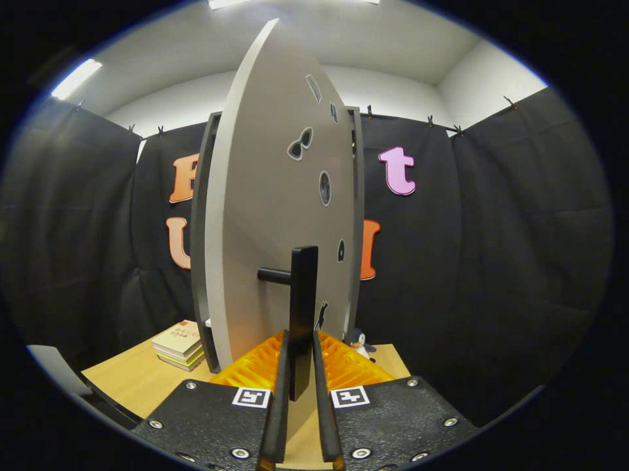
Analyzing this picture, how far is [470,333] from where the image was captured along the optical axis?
765mm

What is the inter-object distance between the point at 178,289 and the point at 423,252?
1.09m

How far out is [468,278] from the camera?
0.81m

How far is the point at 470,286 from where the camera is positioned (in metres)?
0.79

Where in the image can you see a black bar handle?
(303, 308)

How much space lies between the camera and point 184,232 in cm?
77.1

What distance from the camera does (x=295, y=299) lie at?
0.390ft

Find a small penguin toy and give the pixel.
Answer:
(362,343)

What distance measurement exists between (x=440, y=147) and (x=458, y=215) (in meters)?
0.42

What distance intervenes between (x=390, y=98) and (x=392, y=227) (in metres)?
0.91

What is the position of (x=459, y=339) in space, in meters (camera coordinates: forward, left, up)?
(0.787, -0.762, -0.601)

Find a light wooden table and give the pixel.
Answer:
(141, 382)

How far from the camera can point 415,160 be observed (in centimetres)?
90.1

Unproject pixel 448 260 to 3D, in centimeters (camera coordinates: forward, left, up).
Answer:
(85.5, -62.6, -12.6)

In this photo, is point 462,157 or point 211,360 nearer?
point 211,360

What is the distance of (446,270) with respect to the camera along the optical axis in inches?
33.58

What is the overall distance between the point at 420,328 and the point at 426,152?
0.99 metres

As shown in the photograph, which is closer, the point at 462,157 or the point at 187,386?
the point at 187,386

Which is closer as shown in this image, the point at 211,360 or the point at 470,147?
the point at 211,360

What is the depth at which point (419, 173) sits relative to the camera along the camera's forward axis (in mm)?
897
